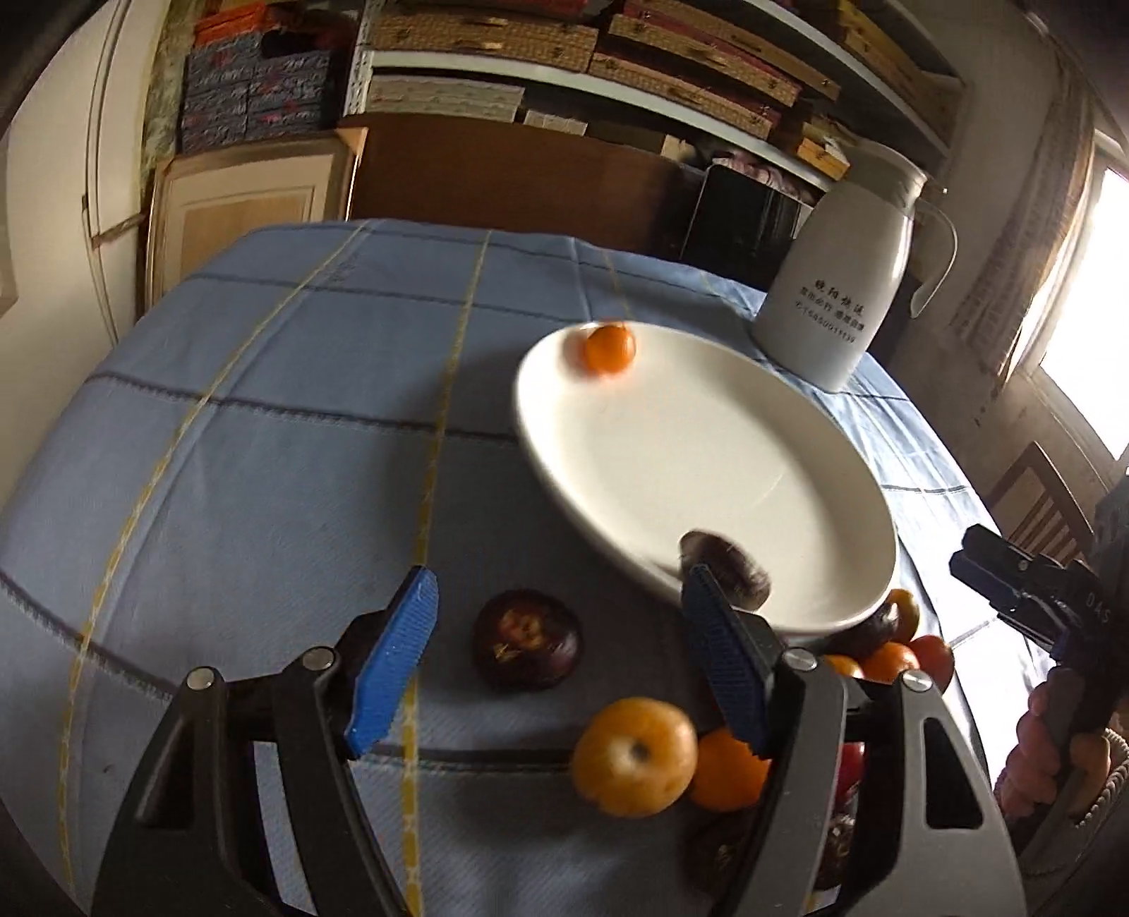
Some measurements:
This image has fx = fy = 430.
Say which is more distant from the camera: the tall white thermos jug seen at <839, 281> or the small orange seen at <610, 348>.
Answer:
It would be the tall white thermos jug.
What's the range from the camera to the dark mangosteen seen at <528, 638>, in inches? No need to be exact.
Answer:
Approximately 6 inches.
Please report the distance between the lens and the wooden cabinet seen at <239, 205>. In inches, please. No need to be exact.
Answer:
The depth is 28 inches.
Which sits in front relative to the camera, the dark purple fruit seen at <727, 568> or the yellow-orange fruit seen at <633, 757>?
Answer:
The yellow-orange fruit is closer.
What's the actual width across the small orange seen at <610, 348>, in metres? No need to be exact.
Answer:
Approximately 0.04 metres.
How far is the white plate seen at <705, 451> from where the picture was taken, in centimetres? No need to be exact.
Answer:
27 centimetres.
